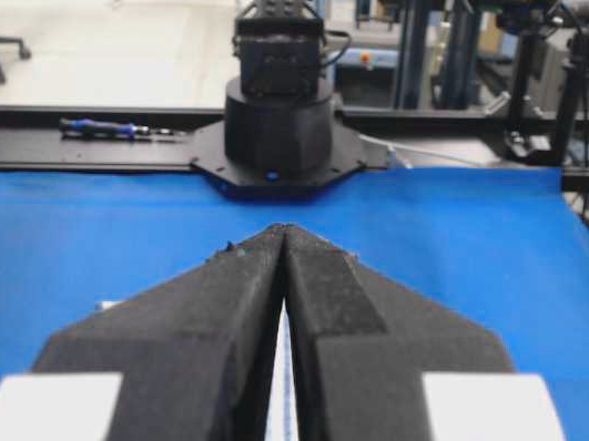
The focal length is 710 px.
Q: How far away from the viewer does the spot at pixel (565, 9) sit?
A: About 77.9 centimetres.
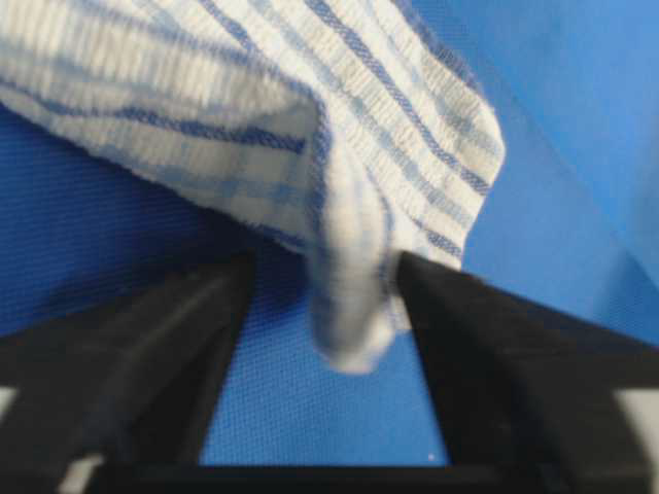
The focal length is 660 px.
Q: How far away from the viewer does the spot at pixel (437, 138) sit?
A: About 20.2 centimetres.
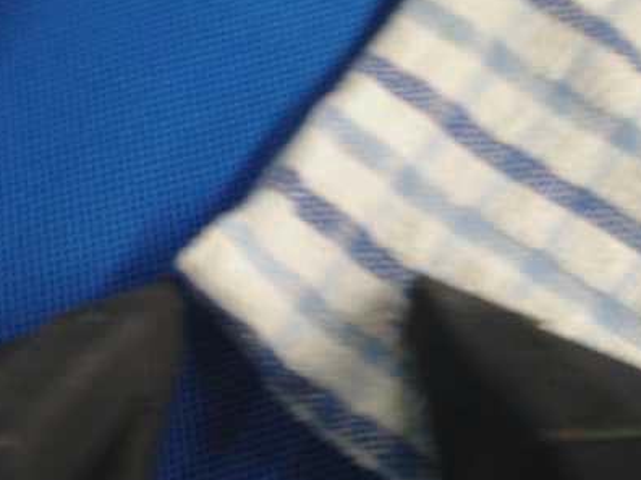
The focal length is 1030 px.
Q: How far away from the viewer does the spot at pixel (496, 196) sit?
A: About 17.0 centimetres.
